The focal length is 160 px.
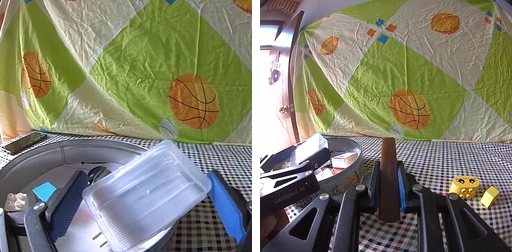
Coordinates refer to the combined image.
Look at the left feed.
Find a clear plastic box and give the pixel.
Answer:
(148, 196)

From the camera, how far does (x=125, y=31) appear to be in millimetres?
394

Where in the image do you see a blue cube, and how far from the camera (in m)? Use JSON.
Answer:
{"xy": [44, 189], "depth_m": 0.204}

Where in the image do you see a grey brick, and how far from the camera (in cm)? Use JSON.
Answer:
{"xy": [17, 201], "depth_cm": 15.7}

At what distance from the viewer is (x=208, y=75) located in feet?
1.27

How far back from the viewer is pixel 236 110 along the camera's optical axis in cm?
40.3

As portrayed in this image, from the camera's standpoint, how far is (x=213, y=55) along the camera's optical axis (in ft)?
1.21

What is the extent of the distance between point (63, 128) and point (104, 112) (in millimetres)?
147

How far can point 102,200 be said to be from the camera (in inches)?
3.79

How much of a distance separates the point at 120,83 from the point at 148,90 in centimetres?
8.4

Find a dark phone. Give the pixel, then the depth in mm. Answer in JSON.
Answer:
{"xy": [24, 142], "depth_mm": 440}

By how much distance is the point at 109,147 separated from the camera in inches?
12.67

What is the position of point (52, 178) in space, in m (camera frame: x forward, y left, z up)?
(0.280, 0.144, -0.100)

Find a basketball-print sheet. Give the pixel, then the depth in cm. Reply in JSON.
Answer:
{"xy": [151, 52], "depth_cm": 39.9}

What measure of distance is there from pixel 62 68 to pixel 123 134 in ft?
0.95

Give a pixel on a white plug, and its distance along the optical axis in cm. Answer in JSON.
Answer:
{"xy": [103, 244], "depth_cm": 15.6}

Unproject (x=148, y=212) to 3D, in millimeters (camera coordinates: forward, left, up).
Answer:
(87, -12, -52)

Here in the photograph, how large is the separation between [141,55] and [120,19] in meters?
0.13

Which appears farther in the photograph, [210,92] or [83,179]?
[210,92]

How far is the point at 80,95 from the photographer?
491 millimetres

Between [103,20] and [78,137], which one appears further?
[78,137]

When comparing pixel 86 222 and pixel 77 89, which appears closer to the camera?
pixel 86 222

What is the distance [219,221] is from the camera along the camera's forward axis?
7.14 inches
